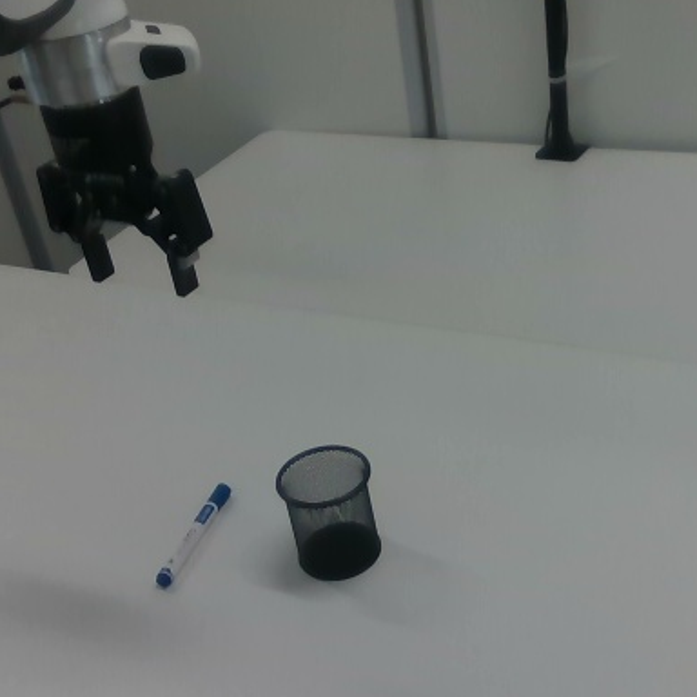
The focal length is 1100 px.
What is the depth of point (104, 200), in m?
0.874
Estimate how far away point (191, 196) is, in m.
0.851
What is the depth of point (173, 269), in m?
0.880
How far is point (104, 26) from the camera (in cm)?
78.4
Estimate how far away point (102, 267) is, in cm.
93.8
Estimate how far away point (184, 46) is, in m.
0.807
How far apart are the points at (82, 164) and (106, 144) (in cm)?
2.5
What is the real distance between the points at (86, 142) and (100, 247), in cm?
13.4
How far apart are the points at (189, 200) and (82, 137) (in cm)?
9.1
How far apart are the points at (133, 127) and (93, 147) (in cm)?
3.4
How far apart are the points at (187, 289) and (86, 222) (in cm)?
9.8
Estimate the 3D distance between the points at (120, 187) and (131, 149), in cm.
3.7
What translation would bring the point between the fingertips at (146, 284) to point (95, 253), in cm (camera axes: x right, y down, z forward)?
-4.4, -2.6, 0.4
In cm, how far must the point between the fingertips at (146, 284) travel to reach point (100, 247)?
5.2
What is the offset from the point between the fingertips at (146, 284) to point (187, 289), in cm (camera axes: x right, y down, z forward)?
4.1, 0.7, -3.3
